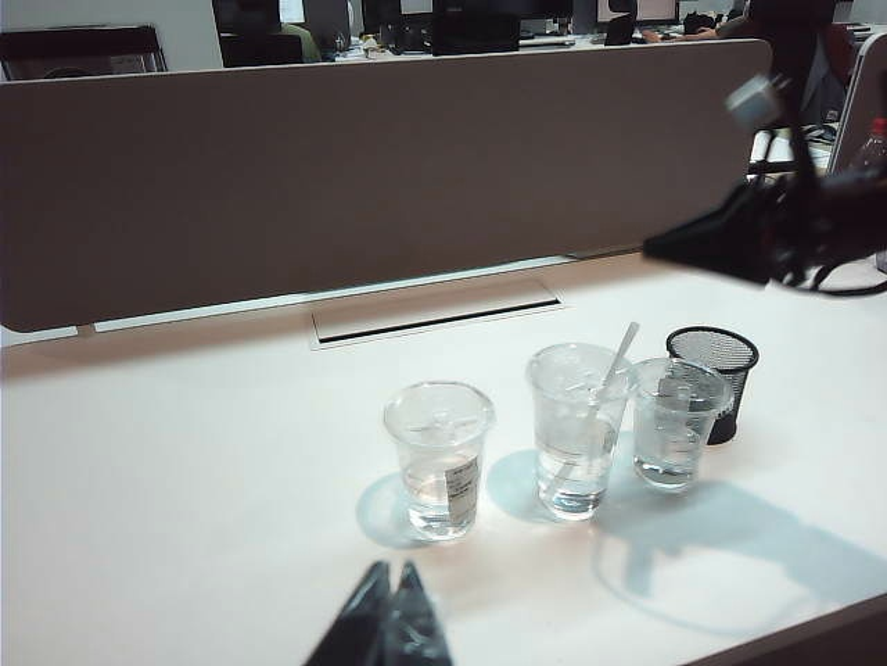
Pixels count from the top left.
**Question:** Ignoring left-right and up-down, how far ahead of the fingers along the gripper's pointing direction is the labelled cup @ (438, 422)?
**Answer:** Around 36.2 centimeters forward.

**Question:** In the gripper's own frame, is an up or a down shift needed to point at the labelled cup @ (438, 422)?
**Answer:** Move the gripper down.

